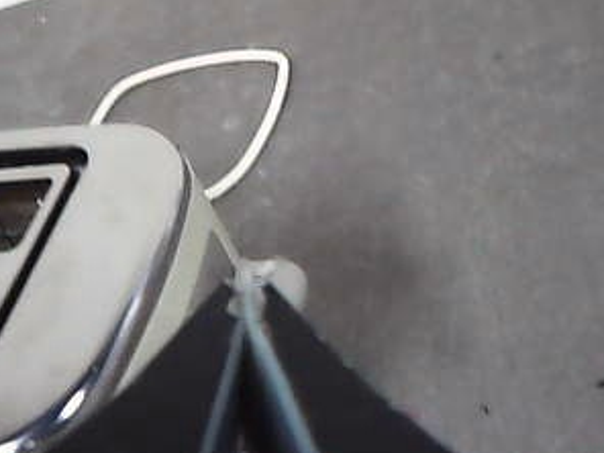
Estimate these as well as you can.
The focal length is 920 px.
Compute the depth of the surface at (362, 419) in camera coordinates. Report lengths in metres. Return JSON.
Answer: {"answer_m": 0.094}
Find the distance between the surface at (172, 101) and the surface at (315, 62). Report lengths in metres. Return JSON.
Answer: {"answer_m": 0.109}
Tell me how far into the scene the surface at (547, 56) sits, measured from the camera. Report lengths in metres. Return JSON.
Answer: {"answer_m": 0.571}
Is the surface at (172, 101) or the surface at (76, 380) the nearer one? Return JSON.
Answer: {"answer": "surface at (76, 380)"}
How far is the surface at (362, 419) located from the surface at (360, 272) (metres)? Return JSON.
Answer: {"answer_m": 0.412}
